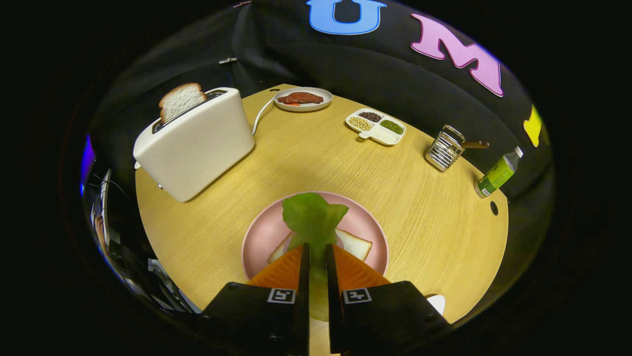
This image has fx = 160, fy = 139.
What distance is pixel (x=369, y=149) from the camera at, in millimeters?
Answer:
343 millimeters
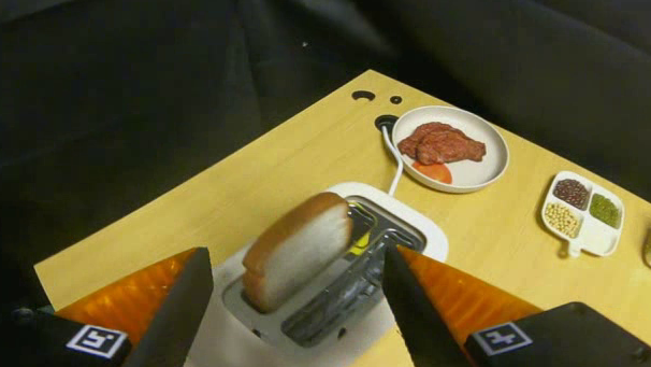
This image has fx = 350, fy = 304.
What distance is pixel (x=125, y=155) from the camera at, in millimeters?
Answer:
709 millimeters
